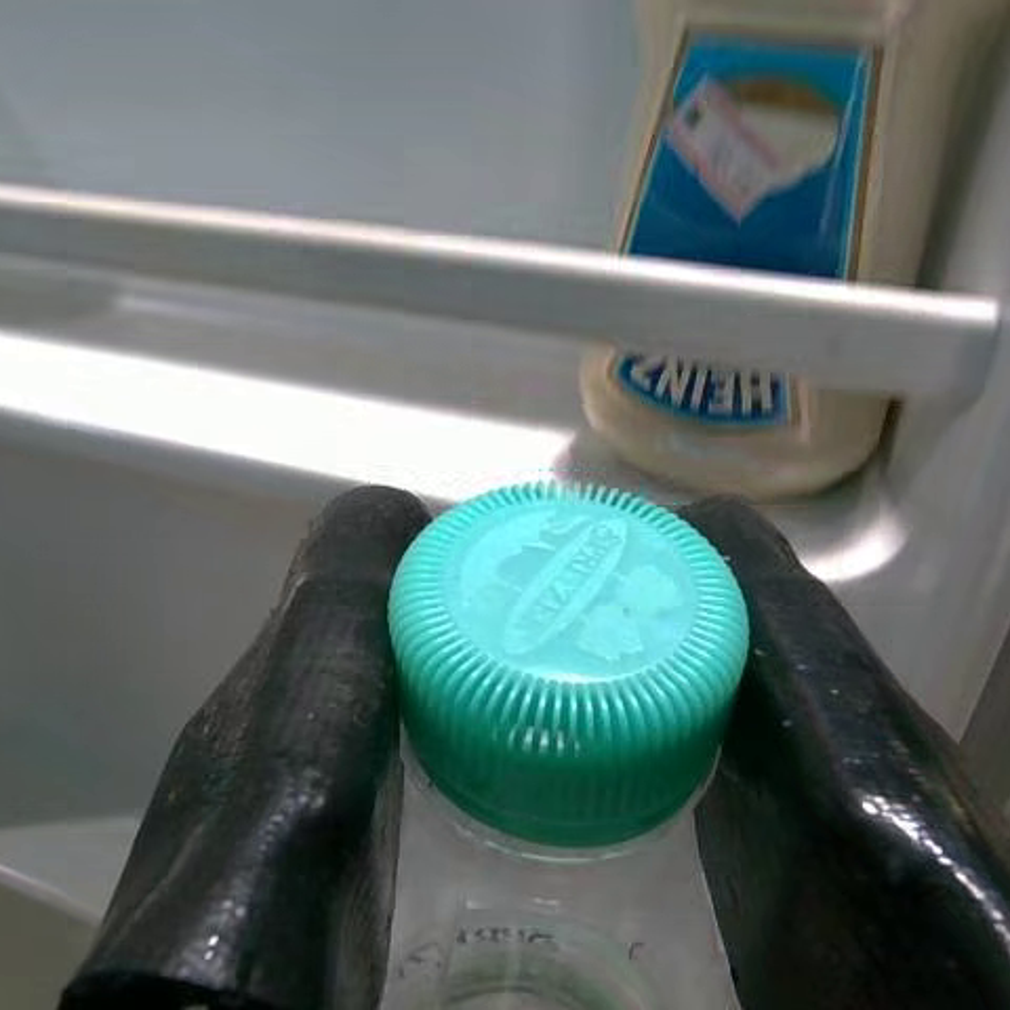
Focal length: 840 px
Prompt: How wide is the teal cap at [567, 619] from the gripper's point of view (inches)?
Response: 1.1 inches

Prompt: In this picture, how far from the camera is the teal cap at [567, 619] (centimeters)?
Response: 6.9 centimeters

